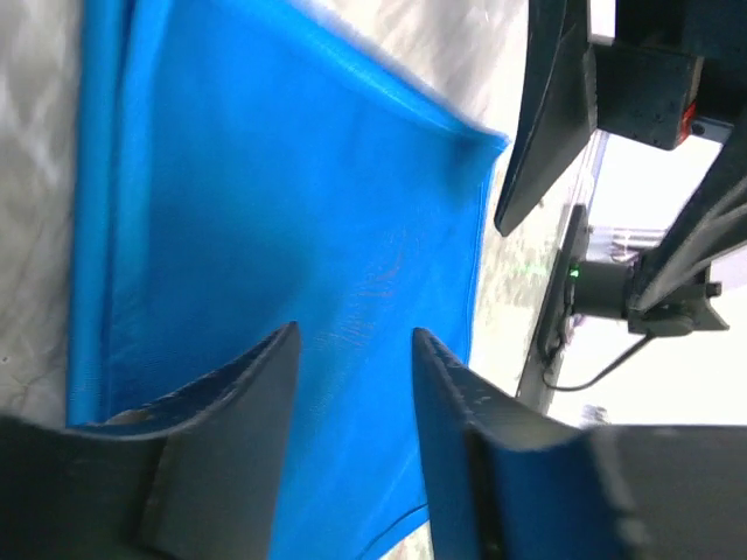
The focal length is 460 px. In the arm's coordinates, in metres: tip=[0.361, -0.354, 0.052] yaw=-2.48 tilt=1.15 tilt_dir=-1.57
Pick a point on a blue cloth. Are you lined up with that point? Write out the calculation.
Blue cloth: at (271, 181)
Going straight down, the gripper lands at: (286, 326)
Gap right in the image ≈ -0.010 m
Gap up in the image ≈ 0.051 m
Image right, in the arm's axes = (cos(yaw), sin(yaw)) = (cos(-2.48), sin(-2.48)) = (-0.789, -0.614)
Image up, in the arm's axes = (-sin(yaw), cos(yaw)) = (0.614, -0.789)
Move = gap right × image right + gap up × image up = -0.010 × (-0.789, -0.614) + 0.051 × (0.614, -0.789) = (0.039, -0.034) m
New position = tip + move = (0.361, -0.354) + (0.039, -0.034) = (0.400, -0.388) m
Distance to move = √(0.039² + (-0.034)²) = 0.052 m
Lined up (within 0.02 m)? 0.052 ≥ 0.02, so no
